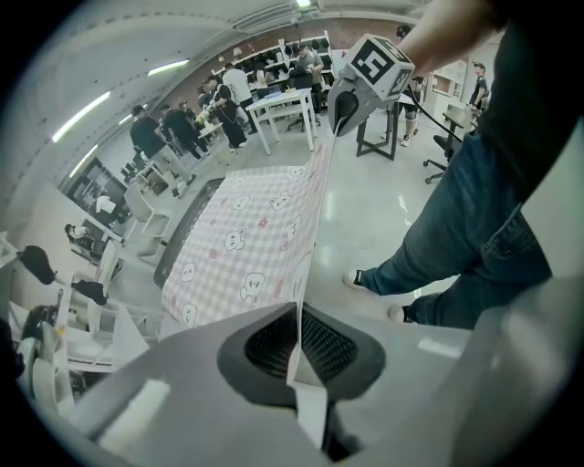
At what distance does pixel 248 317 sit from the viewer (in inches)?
2.97

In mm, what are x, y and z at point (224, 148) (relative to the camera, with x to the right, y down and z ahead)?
(-1640, -2056, 2748)

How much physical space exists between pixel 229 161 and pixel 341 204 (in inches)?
88.33

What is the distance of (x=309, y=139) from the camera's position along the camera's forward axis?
64.51 inches

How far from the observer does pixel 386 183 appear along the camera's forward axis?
122.1cm

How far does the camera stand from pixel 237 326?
2.51 inches

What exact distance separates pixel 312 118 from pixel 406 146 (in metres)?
1.479

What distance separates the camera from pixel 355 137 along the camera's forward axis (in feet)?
5.846

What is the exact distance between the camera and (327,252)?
1.031 metres

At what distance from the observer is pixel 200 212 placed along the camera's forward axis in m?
0.578

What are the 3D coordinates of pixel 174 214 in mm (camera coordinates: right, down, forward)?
(-2025, -340, 1897)

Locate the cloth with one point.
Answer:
[255,243]

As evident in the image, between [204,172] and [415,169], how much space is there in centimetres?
346.4

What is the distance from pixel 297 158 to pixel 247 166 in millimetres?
818

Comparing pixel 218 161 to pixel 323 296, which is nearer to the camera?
pixel 323 296

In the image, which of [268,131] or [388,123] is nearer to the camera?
[388,123]

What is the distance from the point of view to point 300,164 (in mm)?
1691

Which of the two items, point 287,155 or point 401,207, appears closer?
point 401,207
